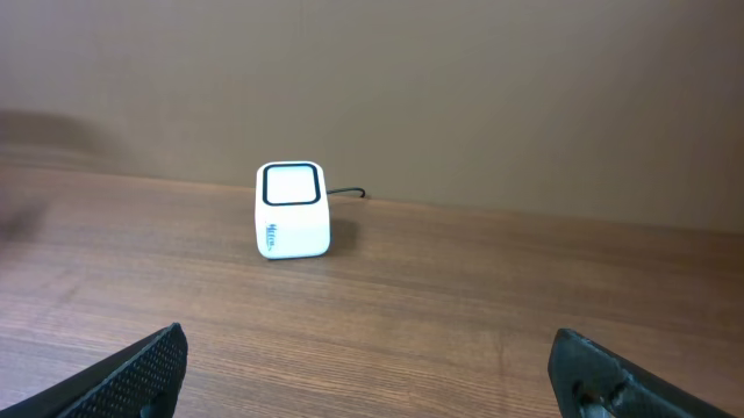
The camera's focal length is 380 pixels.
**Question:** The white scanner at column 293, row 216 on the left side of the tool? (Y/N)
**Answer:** Y

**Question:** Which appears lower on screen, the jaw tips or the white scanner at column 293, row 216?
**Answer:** the jaw tips

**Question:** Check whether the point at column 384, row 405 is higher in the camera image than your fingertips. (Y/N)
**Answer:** N

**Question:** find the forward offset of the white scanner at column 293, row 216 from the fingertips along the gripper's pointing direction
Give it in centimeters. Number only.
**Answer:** 33.7

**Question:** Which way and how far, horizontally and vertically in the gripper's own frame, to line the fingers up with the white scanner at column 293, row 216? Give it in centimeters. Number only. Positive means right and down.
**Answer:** -9.2, 12.7

